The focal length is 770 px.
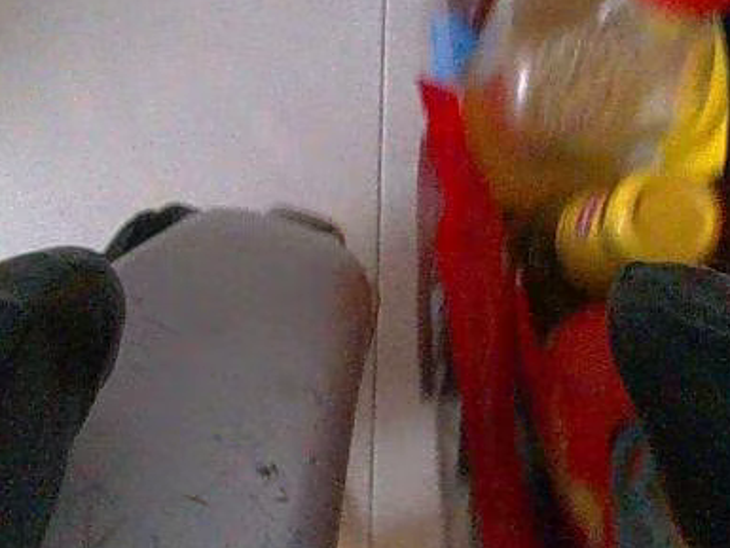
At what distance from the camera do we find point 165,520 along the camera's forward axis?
10.3 centimetres

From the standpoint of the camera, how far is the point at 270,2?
0.571 meters

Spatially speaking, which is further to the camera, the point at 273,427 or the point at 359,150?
the point at 359,150

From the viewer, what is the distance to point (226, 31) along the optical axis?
569 millimetres

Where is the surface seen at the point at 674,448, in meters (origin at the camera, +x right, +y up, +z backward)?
(0.034, -0.019, -0.088)

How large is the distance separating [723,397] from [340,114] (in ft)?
1.674

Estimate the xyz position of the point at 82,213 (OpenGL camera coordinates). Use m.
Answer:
(-0.208, 0.045, -0.556)

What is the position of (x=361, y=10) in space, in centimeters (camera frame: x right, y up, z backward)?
(-0.3, 20.1, -57.1)

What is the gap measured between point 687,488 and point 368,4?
538mm

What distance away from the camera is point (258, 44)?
56.9 centimetres

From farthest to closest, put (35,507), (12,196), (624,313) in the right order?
1. (12,196)
2. (624,313)
3. (35,507)

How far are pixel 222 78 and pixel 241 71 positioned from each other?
1.5 cm

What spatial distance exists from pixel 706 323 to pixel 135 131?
1.749 feet

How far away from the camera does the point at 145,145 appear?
561mm

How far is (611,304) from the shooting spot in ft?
0.335

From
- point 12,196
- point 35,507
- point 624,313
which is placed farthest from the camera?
point 12,196

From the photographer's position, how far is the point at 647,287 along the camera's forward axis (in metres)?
0.094

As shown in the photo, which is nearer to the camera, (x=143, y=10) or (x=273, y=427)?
(x=273, y=427)

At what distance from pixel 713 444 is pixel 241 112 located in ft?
1.711

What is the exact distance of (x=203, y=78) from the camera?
0.566 meters

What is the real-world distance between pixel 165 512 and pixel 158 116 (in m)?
0.500

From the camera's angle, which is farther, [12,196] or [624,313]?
[12,196]

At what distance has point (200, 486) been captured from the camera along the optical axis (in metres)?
0.110
